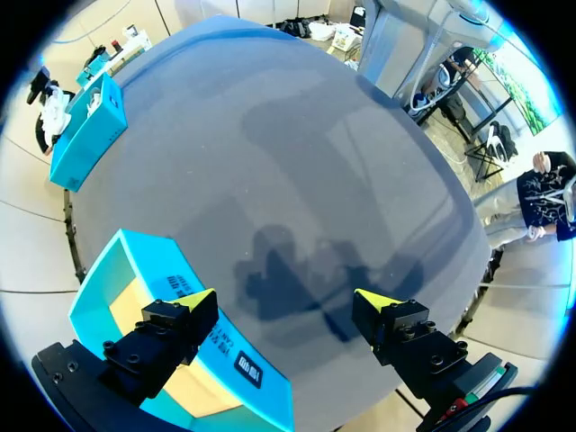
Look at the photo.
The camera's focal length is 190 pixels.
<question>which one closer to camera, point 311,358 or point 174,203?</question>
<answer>Point 311,358</answer>
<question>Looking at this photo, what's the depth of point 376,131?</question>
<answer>Approximately 37 cm</answer>
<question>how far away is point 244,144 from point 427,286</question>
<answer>Approximately 49 cm</answer>
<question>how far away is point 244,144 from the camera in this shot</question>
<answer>Approximately 36 cm</answer>
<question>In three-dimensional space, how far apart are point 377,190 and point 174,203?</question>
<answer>Approximately 41 cm</answer>
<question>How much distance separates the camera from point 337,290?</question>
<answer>Approximately 31 cm</answer>
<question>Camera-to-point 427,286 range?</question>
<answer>Approximately 31 cm</answer>
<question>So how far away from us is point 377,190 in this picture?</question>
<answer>Approximately 34 cm</answer>
